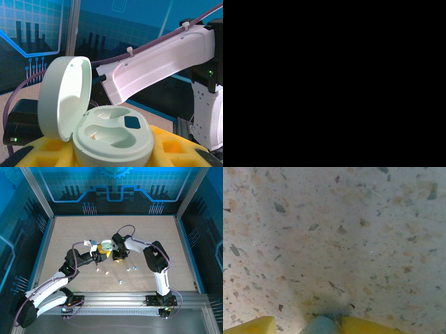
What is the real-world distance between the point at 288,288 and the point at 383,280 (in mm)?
35

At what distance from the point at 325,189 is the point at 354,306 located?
0.142 ft

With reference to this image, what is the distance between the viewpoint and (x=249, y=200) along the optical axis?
77 mm

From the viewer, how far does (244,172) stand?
73 millimetres

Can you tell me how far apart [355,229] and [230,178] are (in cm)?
4.4

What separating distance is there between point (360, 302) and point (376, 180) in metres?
0.04

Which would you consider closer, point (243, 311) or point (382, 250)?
point (382, 250)

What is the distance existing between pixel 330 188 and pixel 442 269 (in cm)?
4.2

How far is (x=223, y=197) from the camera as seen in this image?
78mm

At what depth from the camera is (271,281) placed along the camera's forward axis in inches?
3.59

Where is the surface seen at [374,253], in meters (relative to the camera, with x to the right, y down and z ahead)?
(0.012, 0.001, 0.078)

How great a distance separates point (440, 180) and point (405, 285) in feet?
0.11

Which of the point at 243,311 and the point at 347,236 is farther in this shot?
the point at 243,311

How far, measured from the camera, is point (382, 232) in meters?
0.07

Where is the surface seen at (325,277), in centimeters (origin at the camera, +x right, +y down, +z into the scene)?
(-0.3, 1.0, 8.6)

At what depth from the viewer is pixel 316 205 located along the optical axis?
0.07 meters

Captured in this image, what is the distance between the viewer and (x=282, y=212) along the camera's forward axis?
0.08 m

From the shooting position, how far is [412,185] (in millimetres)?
67

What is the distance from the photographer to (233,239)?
8.5cm

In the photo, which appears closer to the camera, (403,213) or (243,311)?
(403,213)

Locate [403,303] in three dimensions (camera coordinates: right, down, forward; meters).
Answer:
(0.023, 0.018, 0.085)
